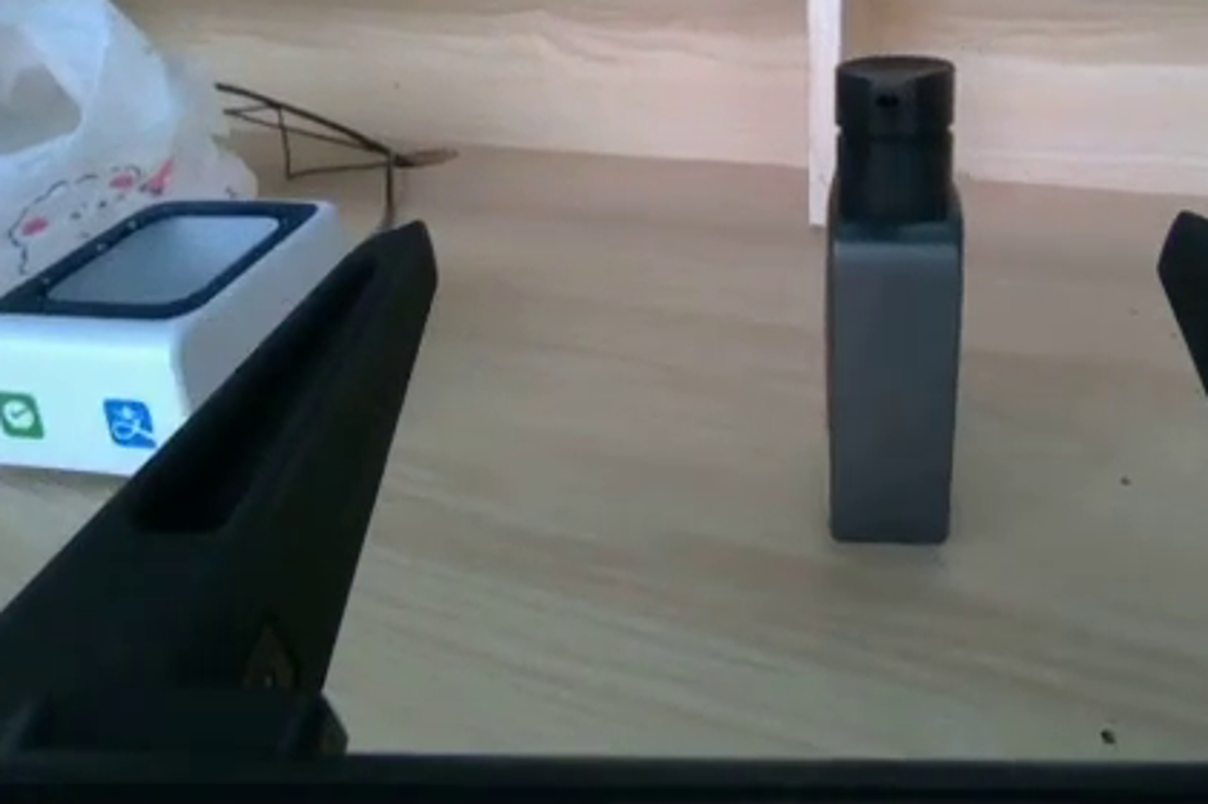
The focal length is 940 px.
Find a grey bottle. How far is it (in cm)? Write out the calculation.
Position in the image: (893, 302)
Endpoints: (827, 300), (962, 300)
Size in the image = 962 - 827 = 135 px
Physical size: about 3.4 cm
Depth = focal length * physical size / size in the image = 940 * 3.4 / 135 = 23.7 cm
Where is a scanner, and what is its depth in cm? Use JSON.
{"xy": [153, 331], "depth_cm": 30.6}
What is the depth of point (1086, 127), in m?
0.520
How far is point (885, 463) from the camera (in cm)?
26.0
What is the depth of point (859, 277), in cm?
23.8
